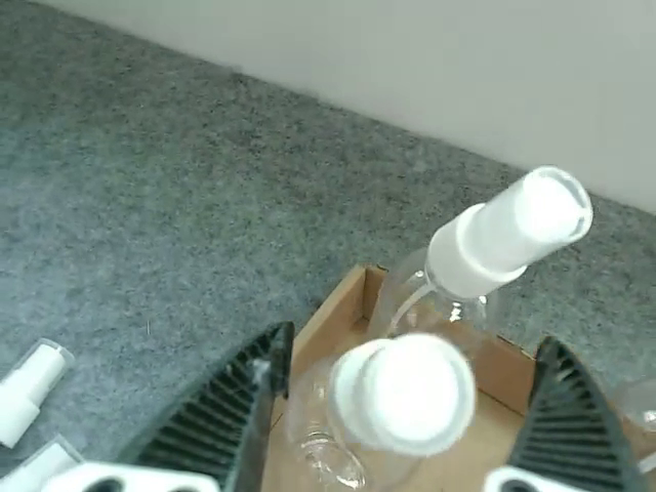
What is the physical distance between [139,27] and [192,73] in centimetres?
6.5

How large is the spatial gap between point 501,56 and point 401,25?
0.064 metres

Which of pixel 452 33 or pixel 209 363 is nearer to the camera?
pixel 209 363

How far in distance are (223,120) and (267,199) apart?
0.078 metres

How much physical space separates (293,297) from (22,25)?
1.069 feet

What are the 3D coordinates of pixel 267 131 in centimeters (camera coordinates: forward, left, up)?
(31.8, 5.0, 7.9)

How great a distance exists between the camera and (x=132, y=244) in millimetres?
252

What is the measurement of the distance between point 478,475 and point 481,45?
0.235m

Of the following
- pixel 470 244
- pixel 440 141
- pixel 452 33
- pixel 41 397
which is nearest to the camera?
pixel 470 244

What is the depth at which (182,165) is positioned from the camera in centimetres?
29.1

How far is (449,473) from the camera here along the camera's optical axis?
0.655ft

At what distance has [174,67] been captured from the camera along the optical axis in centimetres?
34.9

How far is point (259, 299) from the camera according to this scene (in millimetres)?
241

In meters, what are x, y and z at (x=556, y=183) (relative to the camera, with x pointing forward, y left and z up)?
(0.100, -0.047, 0.014)

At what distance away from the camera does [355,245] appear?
26.8cm

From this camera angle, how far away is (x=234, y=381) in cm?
9.5

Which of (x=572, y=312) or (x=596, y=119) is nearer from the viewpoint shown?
(x=572, y=312)

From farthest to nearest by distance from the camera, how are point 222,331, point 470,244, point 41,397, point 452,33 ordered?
point 452,33 > point 222,331 > point 41,397 > point 470,244

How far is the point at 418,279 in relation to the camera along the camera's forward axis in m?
0.146

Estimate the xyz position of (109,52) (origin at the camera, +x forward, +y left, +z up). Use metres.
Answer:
(0.350, 0.174, 0.146)

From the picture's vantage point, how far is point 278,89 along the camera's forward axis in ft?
1.134

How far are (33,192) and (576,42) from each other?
32.0cm

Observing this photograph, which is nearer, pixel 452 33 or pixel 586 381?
pixel 586 381
